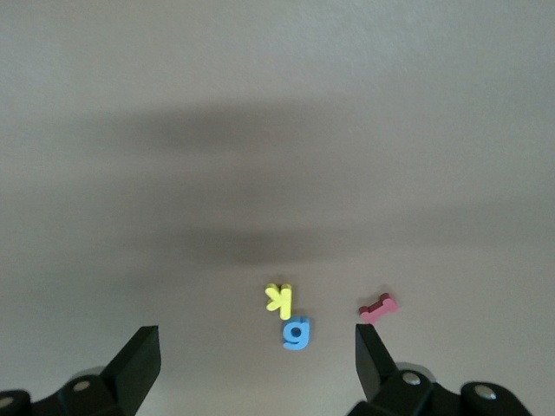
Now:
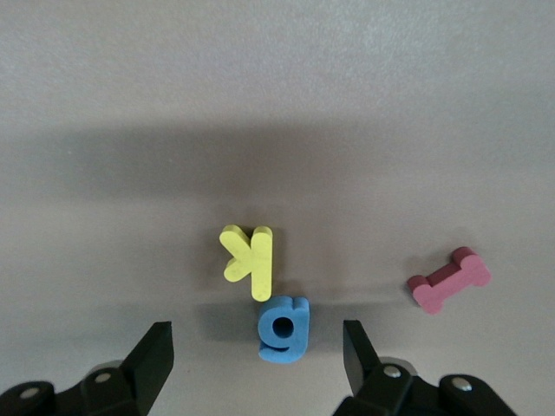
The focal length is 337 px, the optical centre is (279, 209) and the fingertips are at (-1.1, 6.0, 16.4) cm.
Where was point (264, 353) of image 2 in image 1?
[285, 344]
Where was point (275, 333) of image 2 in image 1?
[291, 335]
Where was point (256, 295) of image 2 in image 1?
[282, 317]
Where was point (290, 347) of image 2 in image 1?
[299, 341]
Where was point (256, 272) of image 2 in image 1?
[283, 306]
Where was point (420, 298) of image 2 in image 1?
[364, 318]
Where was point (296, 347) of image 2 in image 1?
[302, 342]
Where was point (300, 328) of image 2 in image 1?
[304, 332]
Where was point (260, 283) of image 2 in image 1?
[285, 311]
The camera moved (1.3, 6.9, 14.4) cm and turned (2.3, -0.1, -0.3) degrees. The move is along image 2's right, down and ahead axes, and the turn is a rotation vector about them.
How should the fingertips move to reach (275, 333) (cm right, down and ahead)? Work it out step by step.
Same point in image 1: (291, 335)
Lens distortion: small
With the camera's turn undone = (291, 335) rotated by (-2.3, 0.1, 0.3) degrees = (291, 351)
Shift in y = 351 - 333 = 18 px
Pixels from centre = 351 - 209 = 142 px
Depth = (focal length × move down - pixels from centre × move ahead) / shift = (337 × 6.9 - 142 × 14.4) / 18 = (2325.3 - 2044.8) / 18 = 280.5 / 18 = 15.6 cm
Right of the camera = (x - centre x) × depth / focal length = (275 - 279) × 15.6 / 337 = -0.2 cm
Down from the camera = (y - centre y) × depth / focal length = (333 - 209) × 15.6 / 337 = 5.7 cm
Offset = (right, down, depth) - fingertips = (-0.2, 5.7, 15.6) - (-1.1, 6.0, 16.4) = (0.9, -0.3, -0.8) cm
Would closing now pinch that exact spot? yes
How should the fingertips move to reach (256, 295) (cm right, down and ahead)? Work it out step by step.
Same point in image 1: (282, 317)
Lens distortion: small
With the camera's turn undone = (282, 317) rotated by (-2.3, 0.1, 0.3) degrees = (282, 332)
Shift in y = 332 - 295 = 37 px
Pixels from centre = 332 - 209 = 123 px
Depth = (focal length × move down - pixels from centre × move ahead) / shift = (337 × 6.9 - 123 × 14.4) / 37 = (2325.3 - 1771.2) / 37 = 554.1 / 37 = 15.0 cm
Right of the camera = (x - centre x) × depth / focal length = (256 - 279) × 15.0 / 337 = -1.0 cm
Down from the camera = (y - centre y) × depth / focal length = (295 - 209) × 15.0 / 337 = 3.8 cm
Offset = (right, down, depth) - fingertips = (-1.0, 3.8, 15.0) - (-1.1, 6.0, 16.4) = (0.1, -2.2, -1.4) cm
Would closing now pinch that exact spot? no
